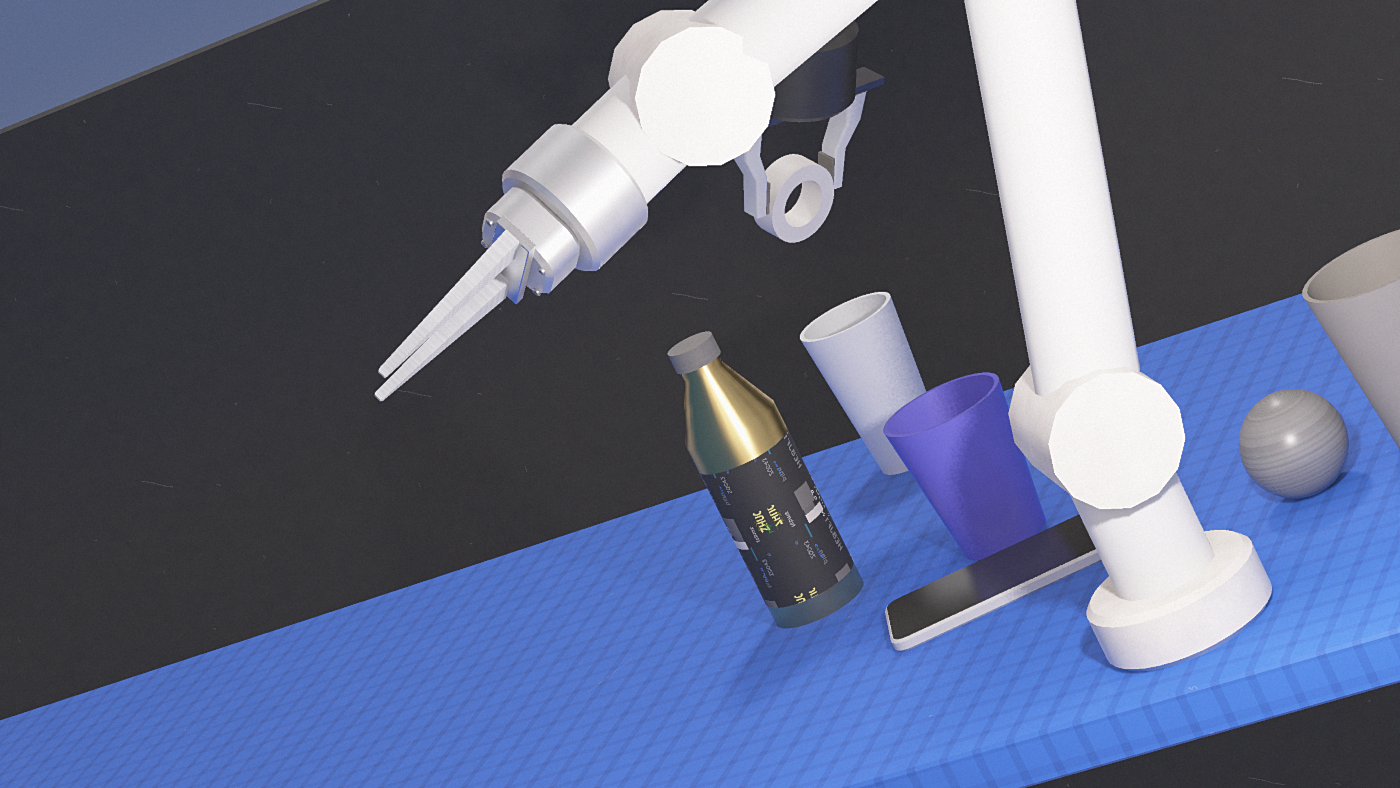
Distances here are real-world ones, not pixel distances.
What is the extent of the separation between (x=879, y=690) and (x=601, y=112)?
41.7 centimetres

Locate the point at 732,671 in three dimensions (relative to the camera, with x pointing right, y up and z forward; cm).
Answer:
(2.0, -17.1, 275.5)

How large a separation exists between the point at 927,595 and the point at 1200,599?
0.30 meters

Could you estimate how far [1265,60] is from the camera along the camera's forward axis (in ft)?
10.47

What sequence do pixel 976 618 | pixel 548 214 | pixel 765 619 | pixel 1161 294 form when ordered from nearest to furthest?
pixel 548 214
pixel 976 618
pixel 765 619
pixel 1161 294

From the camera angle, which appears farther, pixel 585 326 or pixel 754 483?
pixel 585 326

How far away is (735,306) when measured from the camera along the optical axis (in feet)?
11.21

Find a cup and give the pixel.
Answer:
[866,368]

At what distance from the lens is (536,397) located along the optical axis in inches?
138.16

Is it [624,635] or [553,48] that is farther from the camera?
[553,48]

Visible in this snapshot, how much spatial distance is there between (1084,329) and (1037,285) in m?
0.03

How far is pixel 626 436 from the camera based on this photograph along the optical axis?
3.50 m

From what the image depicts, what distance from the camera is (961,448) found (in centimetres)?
269.5

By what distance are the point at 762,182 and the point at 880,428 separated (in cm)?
22.2

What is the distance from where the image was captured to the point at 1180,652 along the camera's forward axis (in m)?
2.43

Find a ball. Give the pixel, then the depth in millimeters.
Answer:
[1293,443], 2539 millimeters

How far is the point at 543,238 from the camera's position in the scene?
2.37 meters

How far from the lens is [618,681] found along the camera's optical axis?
283.7 cm

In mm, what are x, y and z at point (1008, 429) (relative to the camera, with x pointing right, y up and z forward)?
(187, -22, 2713)
